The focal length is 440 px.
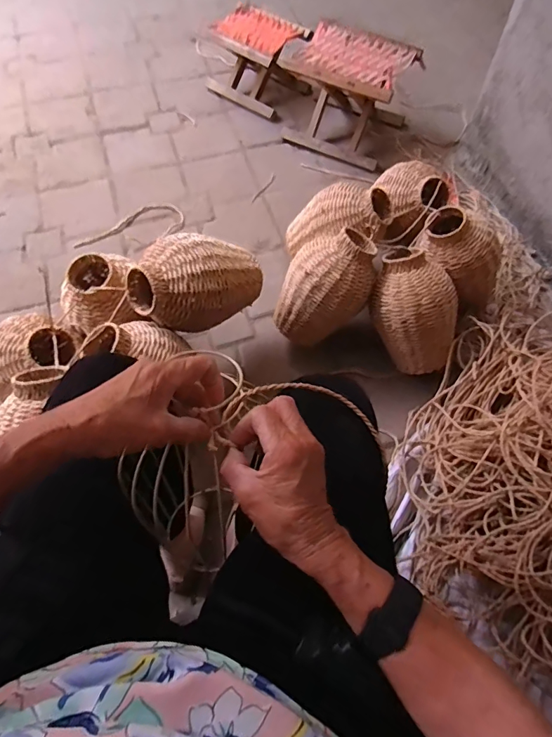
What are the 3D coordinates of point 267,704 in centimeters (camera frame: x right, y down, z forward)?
(-0.5, 21.1, 27.4)

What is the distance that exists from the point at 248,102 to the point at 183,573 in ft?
4.87

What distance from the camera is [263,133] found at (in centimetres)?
146.3

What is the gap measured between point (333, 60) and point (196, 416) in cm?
126.3

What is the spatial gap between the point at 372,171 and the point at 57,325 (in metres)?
1.03

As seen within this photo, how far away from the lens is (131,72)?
5.362 ft

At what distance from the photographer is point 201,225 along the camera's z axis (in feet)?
4.15

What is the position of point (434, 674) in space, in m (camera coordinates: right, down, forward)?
(0.110, 0.212, 0.294)

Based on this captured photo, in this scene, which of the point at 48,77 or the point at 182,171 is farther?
the point at 48,77

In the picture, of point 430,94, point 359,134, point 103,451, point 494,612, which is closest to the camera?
point 103,451

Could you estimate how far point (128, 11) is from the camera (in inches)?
71.00

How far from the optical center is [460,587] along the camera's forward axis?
812 mm

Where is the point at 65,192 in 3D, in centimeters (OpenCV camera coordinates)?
(-60.1, -50.6, 131.7)

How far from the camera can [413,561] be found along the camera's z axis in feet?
2.70

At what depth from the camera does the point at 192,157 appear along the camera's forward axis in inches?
55.23

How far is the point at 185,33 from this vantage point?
1752 millimetres

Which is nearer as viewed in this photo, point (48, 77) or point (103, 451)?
point (103, 451)

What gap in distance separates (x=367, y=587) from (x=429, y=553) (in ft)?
1.93

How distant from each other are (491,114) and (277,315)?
2.834ft

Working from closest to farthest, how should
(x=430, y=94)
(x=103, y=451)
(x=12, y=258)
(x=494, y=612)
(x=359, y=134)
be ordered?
(x=103, y=451), (x=494, y=612), (x=12, y=258), (x=359, y=134), (x=430, y=94)

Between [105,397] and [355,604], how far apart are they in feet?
0.78

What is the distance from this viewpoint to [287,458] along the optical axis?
0.33 m

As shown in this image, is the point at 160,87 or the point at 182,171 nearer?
the point at 182,171
